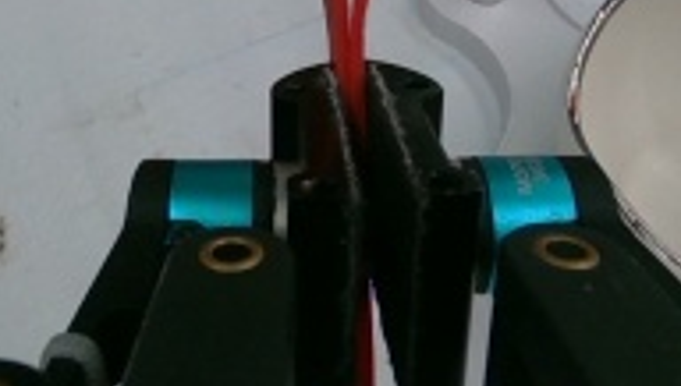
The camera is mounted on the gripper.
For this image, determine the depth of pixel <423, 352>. 8.5 centimetres
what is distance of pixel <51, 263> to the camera 29.1 centimetres
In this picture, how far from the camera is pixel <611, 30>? 26.0 centimetres
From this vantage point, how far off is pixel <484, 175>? 8.8 centimetres
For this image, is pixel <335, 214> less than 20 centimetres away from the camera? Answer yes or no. Yes
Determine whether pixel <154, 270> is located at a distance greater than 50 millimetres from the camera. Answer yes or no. Yes
